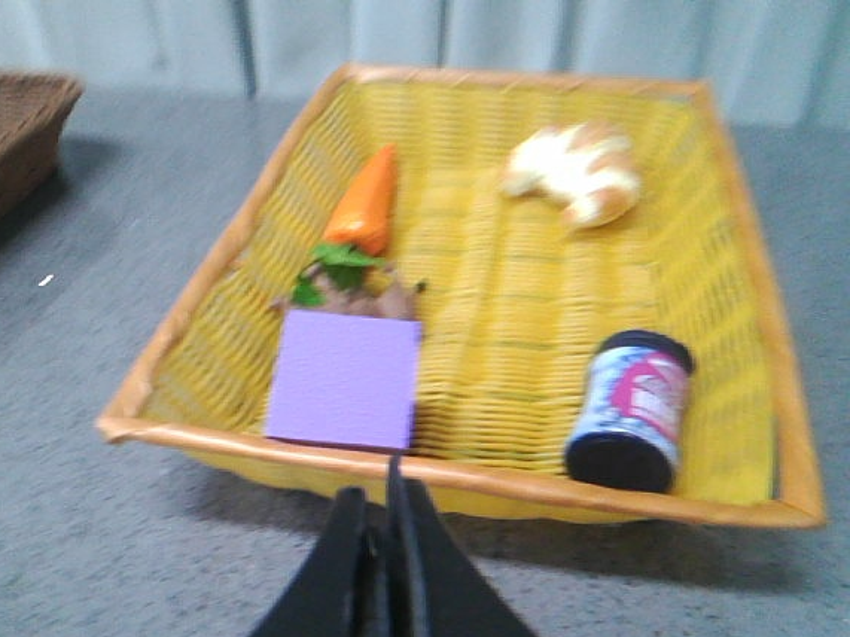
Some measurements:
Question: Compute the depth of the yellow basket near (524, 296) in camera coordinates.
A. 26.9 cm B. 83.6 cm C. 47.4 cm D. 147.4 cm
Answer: C

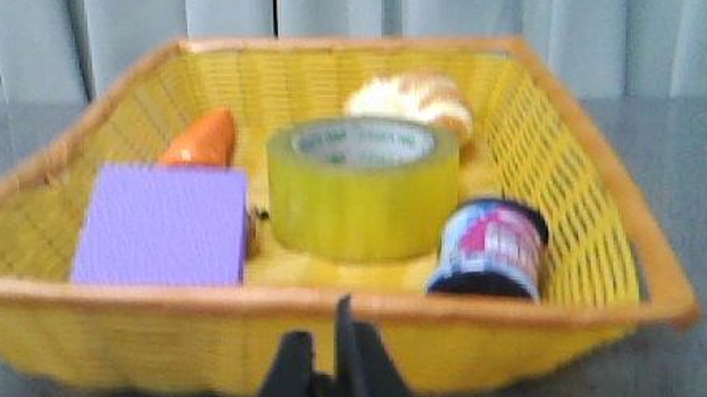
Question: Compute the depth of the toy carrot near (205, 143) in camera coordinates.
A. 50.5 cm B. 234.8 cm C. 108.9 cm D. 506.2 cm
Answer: A

